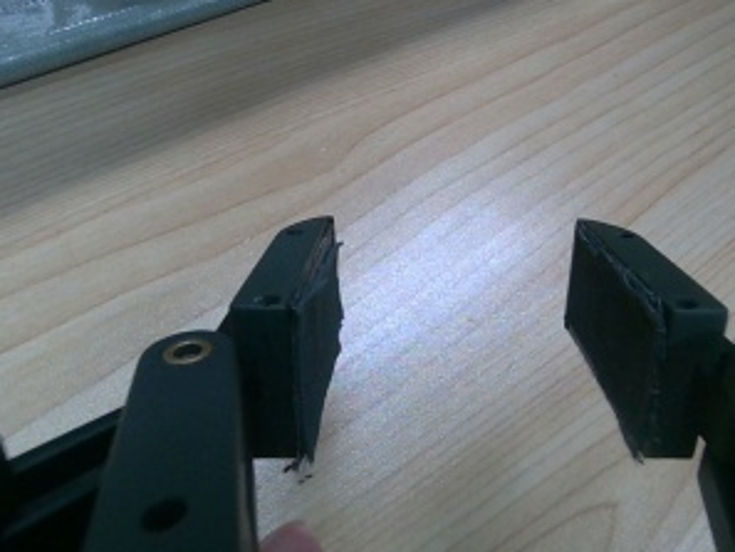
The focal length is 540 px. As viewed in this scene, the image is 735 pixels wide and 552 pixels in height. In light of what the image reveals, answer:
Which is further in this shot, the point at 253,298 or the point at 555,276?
the point at 555,276

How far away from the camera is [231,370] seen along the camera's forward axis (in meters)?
0.073

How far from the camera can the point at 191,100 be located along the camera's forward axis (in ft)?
0.578

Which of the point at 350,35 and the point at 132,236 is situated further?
the point at 350,35

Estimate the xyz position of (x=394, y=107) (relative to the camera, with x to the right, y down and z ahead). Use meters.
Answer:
(0.010, -0.057, 0.182)

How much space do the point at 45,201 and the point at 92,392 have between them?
58 mm

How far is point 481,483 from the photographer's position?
12.9 centimetres

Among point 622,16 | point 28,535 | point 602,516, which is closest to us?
point 28,535

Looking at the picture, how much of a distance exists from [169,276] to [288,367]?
80 millimetres

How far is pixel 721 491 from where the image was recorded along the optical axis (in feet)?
0.210

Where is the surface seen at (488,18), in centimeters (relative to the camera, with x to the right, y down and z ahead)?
(4.8, -10.2, 20.8)

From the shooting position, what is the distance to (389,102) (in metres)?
0.183

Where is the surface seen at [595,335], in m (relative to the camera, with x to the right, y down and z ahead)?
(0.041, 0.011, 0.093)

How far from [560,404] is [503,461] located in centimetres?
2.2

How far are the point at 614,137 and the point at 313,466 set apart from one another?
0.150m

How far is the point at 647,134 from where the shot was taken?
187 mm

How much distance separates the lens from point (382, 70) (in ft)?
0.622

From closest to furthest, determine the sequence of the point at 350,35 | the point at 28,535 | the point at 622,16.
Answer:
the point at 28,535 → the point at 350,35 → the point at 622,16

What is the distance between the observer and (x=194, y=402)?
0.067m

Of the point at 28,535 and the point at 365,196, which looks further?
the point at 365,196

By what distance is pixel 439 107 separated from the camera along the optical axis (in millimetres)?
184
